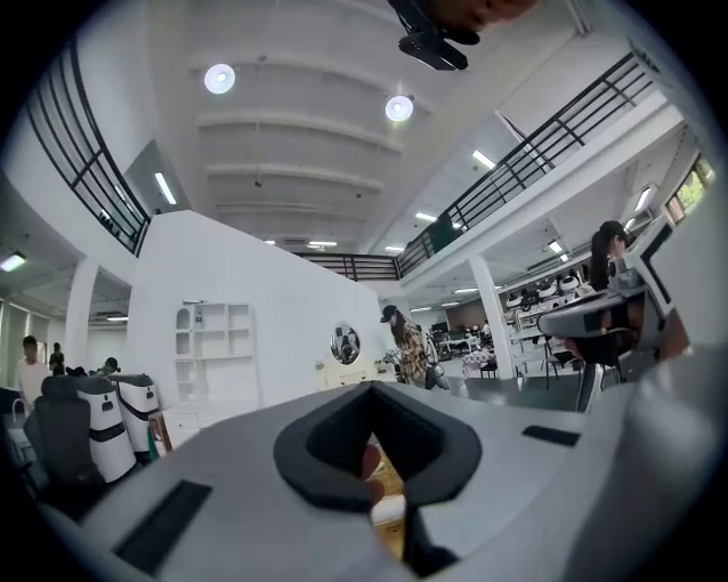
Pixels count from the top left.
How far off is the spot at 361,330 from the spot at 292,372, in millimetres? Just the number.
1105

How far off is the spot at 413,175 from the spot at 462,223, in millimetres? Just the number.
2075

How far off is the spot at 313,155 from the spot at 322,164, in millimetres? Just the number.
393

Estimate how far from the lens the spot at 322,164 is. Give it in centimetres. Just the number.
429.6

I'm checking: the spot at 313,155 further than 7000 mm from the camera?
No

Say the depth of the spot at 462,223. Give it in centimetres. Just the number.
334.3

